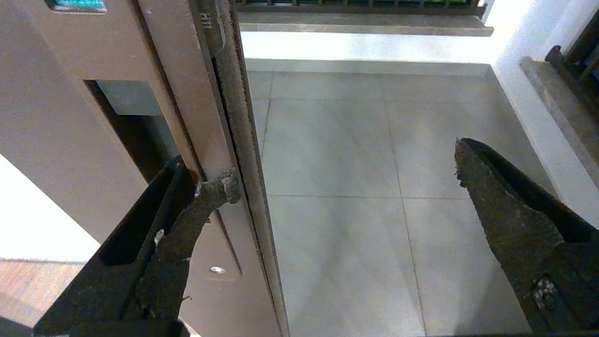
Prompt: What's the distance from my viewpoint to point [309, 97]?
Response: 135 cm, roughly.

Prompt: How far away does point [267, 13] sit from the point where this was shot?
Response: Depth: 135 cm.

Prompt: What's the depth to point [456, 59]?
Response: I'd say 139 cm.

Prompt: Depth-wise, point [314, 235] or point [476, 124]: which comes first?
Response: Pretty sure it's point [314, 235].

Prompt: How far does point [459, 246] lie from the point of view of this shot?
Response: That's 101 cm.

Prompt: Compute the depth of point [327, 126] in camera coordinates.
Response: That's 127 cm.

